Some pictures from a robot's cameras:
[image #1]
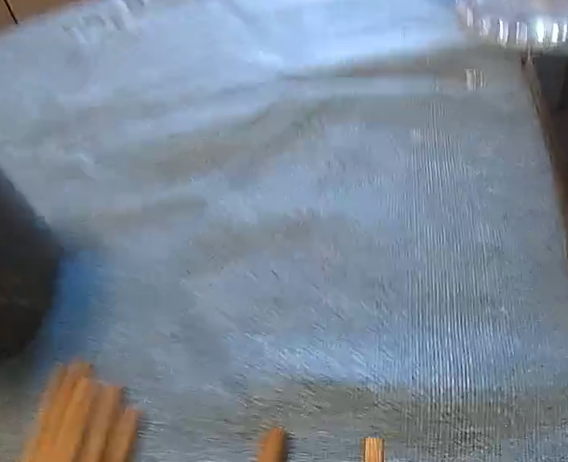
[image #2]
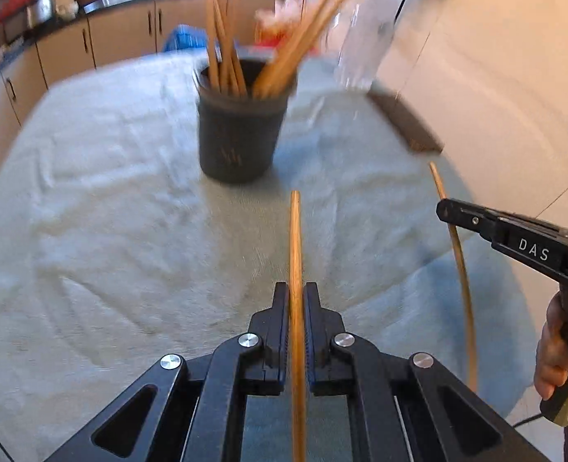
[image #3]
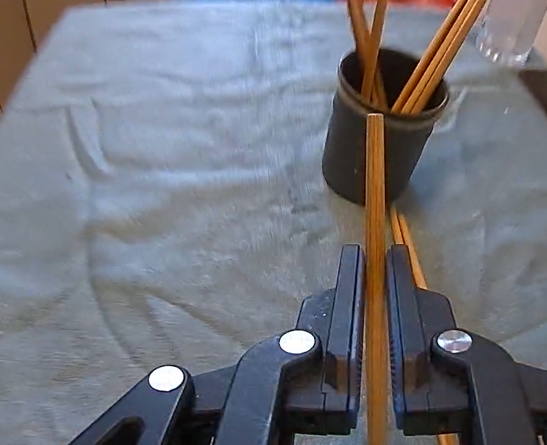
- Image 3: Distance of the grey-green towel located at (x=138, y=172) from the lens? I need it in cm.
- 34.6 centimetres
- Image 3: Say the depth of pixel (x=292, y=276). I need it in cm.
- 29.6 centimetres
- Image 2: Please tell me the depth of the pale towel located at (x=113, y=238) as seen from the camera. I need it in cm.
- 18.5 centimetres
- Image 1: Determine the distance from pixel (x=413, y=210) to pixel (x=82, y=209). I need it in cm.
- 15.4 centimetres
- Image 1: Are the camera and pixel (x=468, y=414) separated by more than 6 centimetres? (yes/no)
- yes
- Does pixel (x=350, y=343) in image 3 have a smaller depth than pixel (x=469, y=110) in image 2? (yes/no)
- yes
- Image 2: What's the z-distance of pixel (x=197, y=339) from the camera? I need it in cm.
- 16.2 centimetres
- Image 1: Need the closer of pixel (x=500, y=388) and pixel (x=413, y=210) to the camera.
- pixel (x=500, y=388)
